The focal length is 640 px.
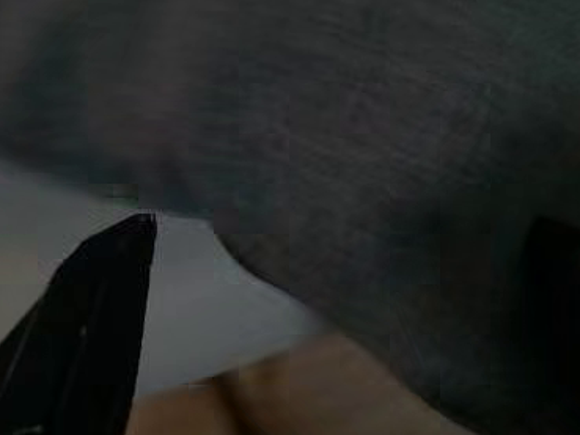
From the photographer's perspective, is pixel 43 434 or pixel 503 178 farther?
pixel 503 178

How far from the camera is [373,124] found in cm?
10.0

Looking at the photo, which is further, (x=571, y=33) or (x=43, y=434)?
(x=571, y=33)

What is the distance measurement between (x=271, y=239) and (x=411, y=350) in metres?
0.029

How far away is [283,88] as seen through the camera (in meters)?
0.108

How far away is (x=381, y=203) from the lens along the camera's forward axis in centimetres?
10.0

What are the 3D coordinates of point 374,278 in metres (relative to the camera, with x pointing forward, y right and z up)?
(0.099, 0.013, -0.009)

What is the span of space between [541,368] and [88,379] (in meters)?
0.069

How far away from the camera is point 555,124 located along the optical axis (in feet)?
0.333

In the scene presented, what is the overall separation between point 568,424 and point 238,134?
70mm

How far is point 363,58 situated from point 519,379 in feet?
0.187

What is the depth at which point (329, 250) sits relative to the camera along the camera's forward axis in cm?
10.1

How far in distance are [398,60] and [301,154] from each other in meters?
0.022

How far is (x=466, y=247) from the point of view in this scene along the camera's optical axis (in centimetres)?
10.1

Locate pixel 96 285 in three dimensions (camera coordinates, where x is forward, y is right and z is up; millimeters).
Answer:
(88, -26, -9)

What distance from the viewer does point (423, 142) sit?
0.100m

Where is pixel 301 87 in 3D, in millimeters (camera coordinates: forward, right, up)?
(106, 2, 22)

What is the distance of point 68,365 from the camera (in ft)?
0.252

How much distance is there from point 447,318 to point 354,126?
33 millimetres

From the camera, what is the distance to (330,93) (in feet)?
0.338
